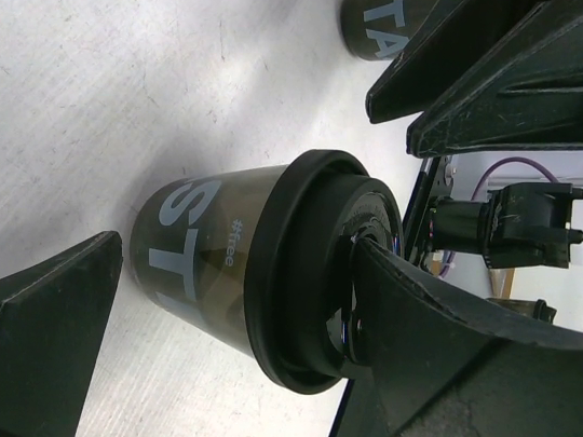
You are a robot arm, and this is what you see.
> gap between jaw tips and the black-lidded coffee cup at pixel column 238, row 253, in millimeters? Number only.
11
